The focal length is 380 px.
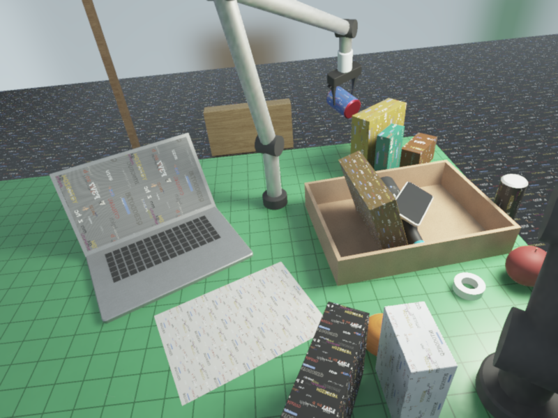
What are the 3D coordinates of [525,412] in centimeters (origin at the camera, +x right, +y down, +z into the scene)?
(35.6, 29.4, 54.7)

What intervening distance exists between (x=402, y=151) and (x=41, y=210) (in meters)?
1.083

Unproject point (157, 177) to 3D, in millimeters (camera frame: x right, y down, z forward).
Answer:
(-319, -81, 993)

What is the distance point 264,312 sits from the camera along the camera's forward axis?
0.768 metres

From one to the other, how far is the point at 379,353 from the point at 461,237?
33.3 cm

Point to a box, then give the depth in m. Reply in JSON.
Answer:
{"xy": [388, 148], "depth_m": 0.989}

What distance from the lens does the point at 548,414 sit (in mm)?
543

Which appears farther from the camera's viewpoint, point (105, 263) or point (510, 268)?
point (105, 263)

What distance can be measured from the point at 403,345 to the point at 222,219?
0.614 m

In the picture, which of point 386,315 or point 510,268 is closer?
point 386,315

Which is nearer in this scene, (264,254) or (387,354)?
(387,354)

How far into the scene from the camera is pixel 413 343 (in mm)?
503

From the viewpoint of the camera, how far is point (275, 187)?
3.314 feet

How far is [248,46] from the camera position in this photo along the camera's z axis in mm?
748

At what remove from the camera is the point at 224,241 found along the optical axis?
934 millimetres

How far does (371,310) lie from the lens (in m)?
0.752

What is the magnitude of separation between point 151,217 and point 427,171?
75.5 cm

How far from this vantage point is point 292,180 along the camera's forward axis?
115.7 centimetres

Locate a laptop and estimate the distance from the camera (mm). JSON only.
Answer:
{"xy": [146, 224], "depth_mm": 984}
